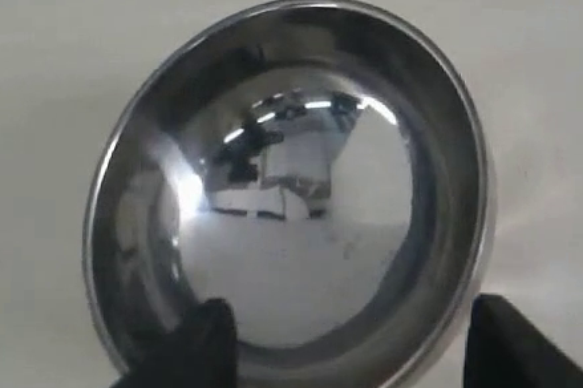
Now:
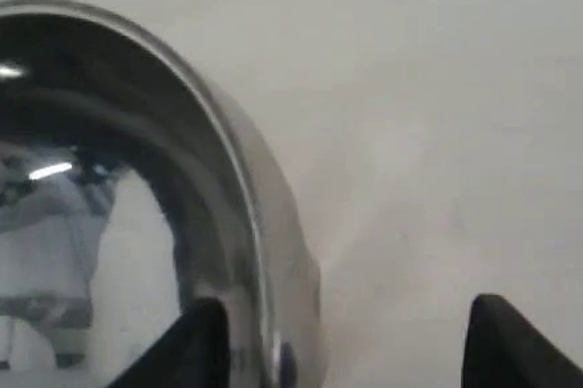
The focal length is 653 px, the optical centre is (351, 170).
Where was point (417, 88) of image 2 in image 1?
[539, 76]
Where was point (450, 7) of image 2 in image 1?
[565, 24]
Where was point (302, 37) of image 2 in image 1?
[455, 37]
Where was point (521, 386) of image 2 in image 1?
on the gripper
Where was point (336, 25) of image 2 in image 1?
[481, 31]
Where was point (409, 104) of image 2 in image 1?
[533, 86]
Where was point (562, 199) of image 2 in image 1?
out of view
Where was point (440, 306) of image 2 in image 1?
[549, 215]
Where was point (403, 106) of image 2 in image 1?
[528, 87]
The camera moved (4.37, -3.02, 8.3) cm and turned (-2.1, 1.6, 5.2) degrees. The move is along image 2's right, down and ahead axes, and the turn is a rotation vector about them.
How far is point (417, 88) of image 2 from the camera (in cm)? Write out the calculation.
Same point in image 1: (539, 76)
Lens distortion: small
Without the rotation = (539, 76) rotated by (2.1, -1.6, -5.2) degrees = (510, 36)
Parallax in x = 510 − 417 = 93 px
Pixels from centre = 510 − 351 = 159 px
Depth = (focal length × move right − pixels from centre × move ahead) / parallax = (653 × 4.37 − 159 × 8.3) / 93 = (2853.61 − 1319.7) / 93 = 1533.91 / 93 = 16.5 cm
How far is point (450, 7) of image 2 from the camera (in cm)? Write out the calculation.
Same point in image 1: (565, 24)
Lens distortion: small
Without the rotation = (565, 24) rotated by (2.1, -1.6, -5.2) degrees = (532, -18)
Parallax in x = 532 − 450 = 82 px
Pixels from centre = 532 − 351 = 181 px
Depth = (focal length × move right − pixels from centre × move ahead) / parallax = (653 × 4.37 − 181 × 8.3) / 82 = (2853.61 − 1502.3) / 82 = 1351.31 / 82 = 16.5 cm
